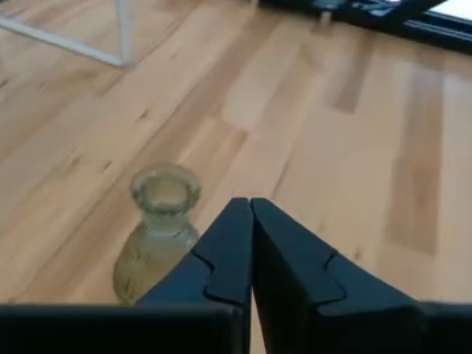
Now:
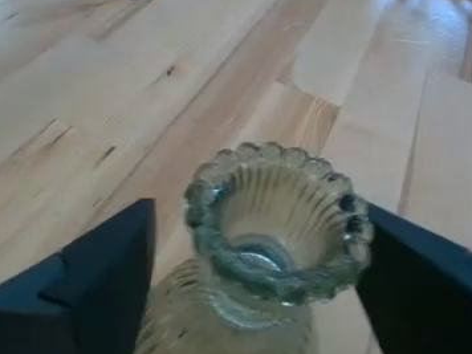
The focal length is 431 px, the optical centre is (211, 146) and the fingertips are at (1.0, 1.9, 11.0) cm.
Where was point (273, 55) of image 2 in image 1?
[211, 99]
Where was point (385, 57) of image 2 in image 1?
[285, 96]
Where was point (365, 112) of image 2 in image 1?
[265, 134]
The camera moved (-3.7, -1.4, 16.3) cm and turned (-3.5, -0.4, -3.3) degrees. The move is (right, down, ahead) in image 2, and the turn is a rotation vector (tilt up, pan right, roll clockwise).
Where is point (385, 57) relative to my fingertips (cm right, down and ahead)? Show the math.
Match in image 1: (285, 96)
Lens distortion: small
Corrected for the turn = (285, 96) rotated by (3.5, 0.4, 3.3) degrees = (292, 74)
Disparity in x = 292 - 385 = -93 px
Pixels from centre = 292 - 211 = 81 px
Depth = (focal length * move right - pixels from centre * move ahead) / disparity = (431 * (-3.7) - 81 * 16.3) / (-93) = (-1594.7 - 1320.3) / (-93) = -2915 / (-93) = 31.3 cm
Right of the camera = (x - centre x) * depth / focal length = (385 - 211) * 31.3 / 431 = 12.6 cm
Down from the camera = (y - centre y) * depth / focal length = (57 - 146) * 31.3 / 431 = -6.5 cm
From the fingertips = (right, down, depth) - fingertips = (12.6, -6.5, 31.3) - (1.0, 1.9, 11.0) = (11.6, -8.4, 20.3) cm
Between the fingers? no
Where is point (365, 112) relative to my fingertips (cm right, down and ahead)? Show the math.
Match in image 1: (265, 134)
Lens distortion: small
Corrected for the turn = (265, 134) rotated by (3.5, 0.4, 3.3) degrees = (270, 111)
Disparity in x = 270 - 365 = -95 px
Pixels from centre = 270 - 211 = 59 px
Depth = (focal length * move right - pixels from centre * move ahead) / disparity = (431 * (-3.7) - 59 * 16.3) / (-95) = (-1594.7 - 961.7) / (-95) = -2556.4 / (-95) = 26.9 cm
Right of the camera = (x - centre x) * depth / focal length = (365 - 211) * 26.9 / 431 = 9.6 cm
Down from the camera = (y - centre y) * depth / focal length = (112 - 146) * 26.9 / 431 = -2.1 cm
From the fingertips = (right, down, depth) - fingertips = (9.6, -2.1, 26.9) - (1.0, 1.9, 11.0) = (8.6, -4.0, 15.9) cm
Between the fingers? no
